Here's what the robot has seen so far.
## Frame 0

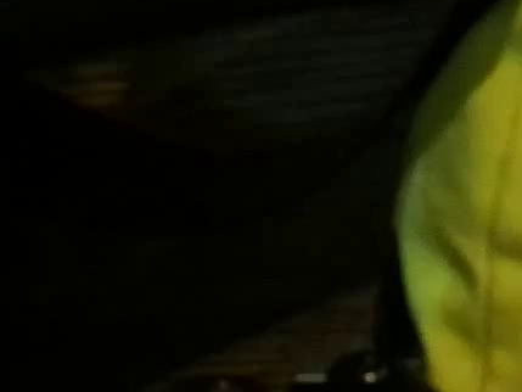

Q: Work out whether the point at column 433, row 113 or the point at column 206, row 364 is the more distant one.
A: The point at column 206, row 364.
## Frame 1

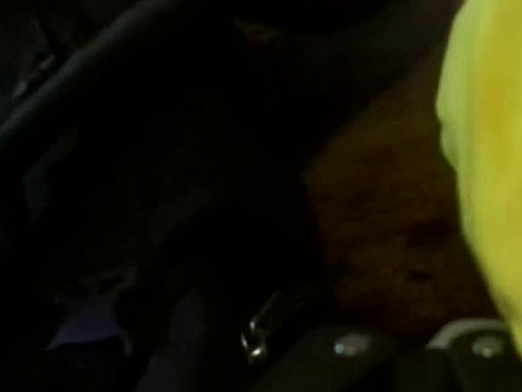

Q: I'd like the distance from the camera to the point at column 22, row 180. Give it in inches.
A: 13.1 inches.
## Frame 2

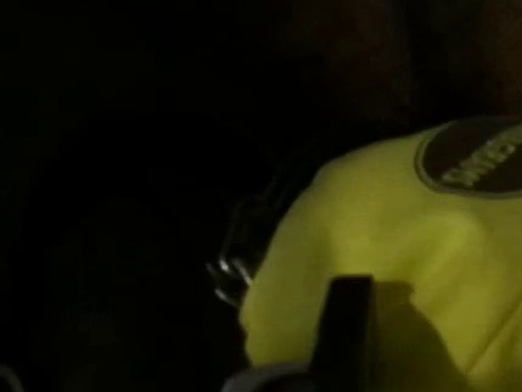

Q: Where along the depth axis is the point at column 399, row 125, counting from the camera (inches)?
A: 10.3 inches.
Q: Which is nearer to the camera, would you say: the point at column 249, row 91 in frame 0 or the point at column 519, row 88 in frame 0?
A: The point at column 519, row 88 in frame 0.
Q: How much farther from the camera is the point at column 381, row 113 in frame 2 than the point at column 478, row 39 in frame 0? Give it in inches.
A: 5.8 inches.
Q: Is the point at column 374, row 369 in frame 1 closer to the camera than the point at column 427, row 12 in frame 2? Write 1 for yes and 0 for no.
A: 1
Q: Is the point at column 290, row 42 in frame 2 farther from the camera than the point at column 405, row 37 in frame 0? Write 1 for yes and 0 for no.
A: 1
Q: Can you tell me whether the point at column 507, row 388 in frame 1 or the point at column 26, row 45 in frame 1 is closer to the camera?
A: The point at column 507, row 388 in frame 1.
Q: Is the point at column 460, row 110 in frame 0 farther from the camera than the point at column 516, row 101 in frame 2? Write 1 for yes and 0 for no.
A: 0
